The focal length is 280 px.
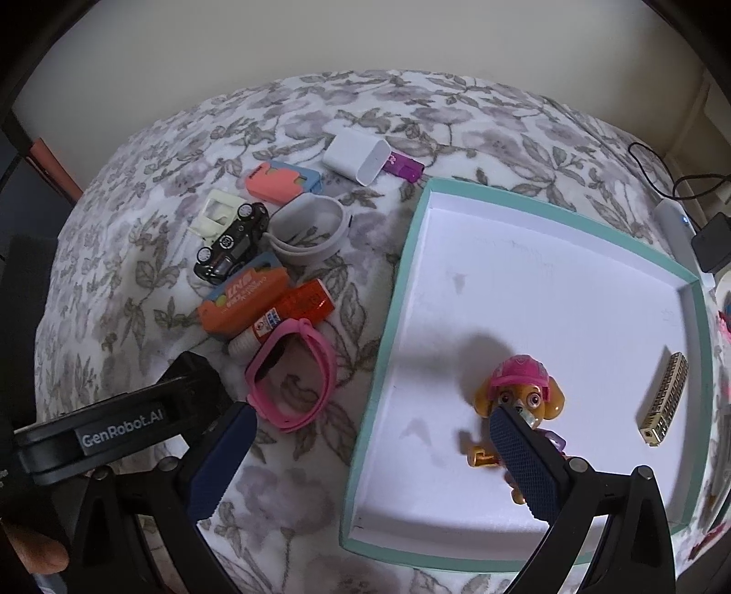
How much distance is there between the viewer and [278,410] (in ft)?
0.53

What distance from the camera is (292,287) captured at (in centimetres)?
18.4

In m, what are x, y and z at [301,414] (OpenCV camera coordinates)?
(-0.042, 0.056, 0.161)

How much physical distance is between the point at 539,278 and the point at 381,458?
0.514 feet

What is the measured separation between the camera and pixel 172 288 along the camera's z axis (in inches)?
8.14

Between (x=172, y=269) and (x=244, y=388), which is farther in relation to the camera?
(x=172, y=269)

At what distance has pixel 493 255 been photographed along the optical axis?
0.18m

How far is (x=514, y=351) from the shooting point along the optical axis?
15.6cm

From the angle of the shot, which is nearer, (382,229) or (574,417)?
(574,417)

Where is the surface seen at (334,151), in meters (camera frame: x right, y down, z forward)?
(-0.031, -0.143, 0.203)

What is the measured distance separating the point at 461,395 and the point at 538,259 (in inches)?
4.46

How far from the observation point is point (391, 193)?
0.691 ft

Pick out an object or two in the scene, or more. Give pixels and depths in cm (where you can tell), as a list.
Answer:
- small gold bus (664, 400)
- teal-rimmed white tray (397, 293): 15.0 cm
- grey band (310, 230)
- black box (713, 242)
- pink-blue case (284, 180): 20.6 cm
- white charger (357, 156): 19.5 cm

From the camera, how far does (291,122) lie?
0.27 m

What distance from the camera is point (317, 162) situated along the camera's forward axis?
234mm

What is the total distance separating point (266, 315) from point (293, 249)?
0.05 m

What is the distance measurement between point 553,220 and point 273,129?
314 mm

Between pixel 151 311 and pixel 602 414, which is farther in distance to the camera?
pixel 151 311
